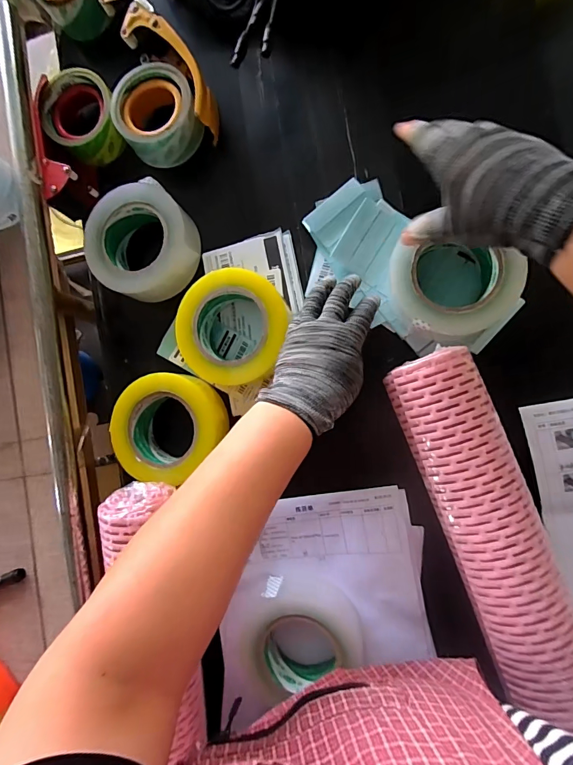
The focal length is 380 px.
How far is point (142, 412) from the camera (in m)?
0.418
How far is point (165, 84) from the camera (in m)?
0.417
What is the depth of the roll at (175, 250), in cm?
45.0
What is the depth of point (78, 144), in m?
0.437
